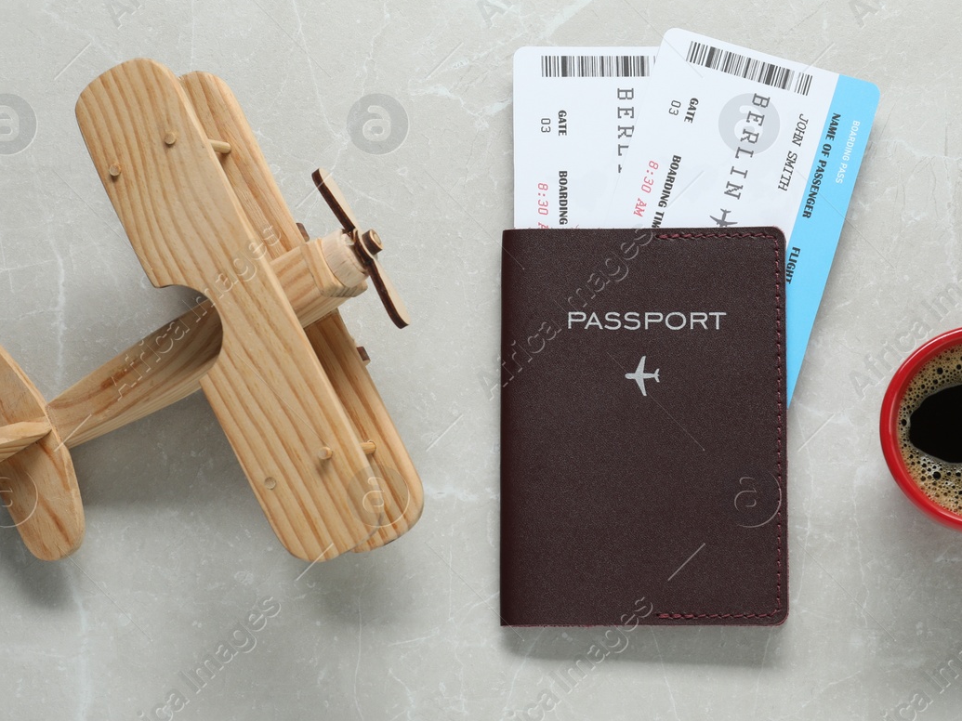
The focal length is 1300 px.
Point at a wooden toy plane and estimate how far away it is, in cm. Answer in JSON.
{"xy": [212, 345], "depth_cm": 43.8}
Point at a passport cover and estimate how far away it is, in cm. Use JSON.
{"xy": [643, 425], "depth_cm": 47.3}
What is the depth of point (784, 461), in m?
0.47
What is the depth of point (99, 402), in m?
0.45
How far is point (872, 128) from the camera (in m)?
0.49
